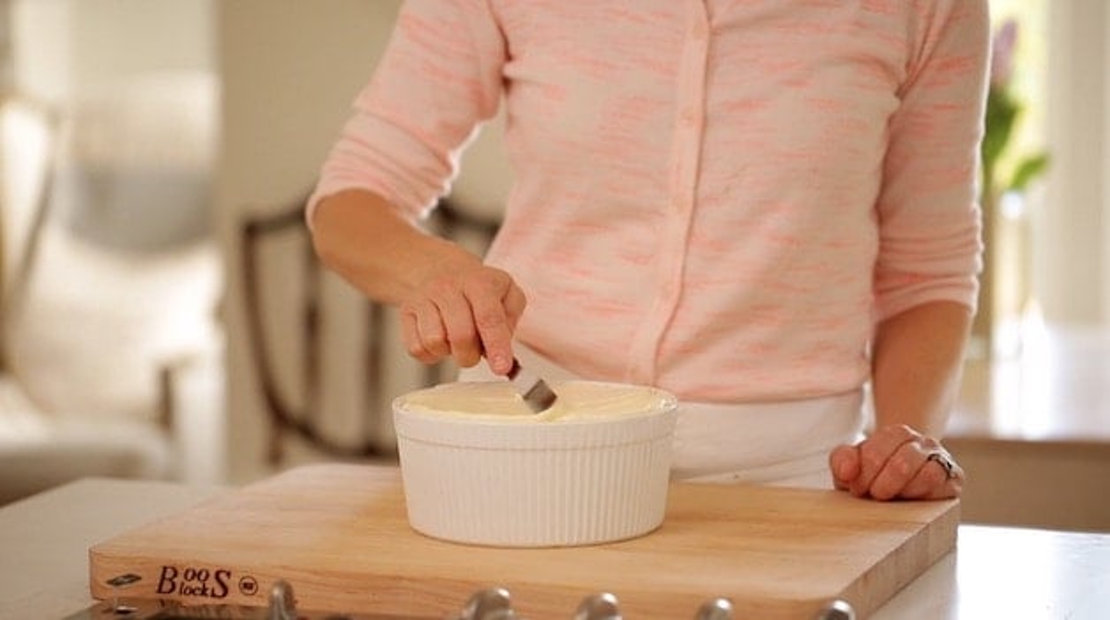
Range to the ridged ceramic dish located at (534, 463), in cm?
207.2 centimeters
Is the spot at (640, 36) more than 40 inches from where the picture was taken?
yep
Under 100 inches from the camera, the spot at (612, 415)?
yep
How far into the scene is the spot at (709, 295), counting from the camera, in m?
2.331 meters
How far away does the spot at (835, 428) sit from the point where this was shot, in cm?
241.6 centimeters
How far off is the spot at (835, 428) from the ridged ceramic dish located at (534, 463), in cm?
42.2 centimeters
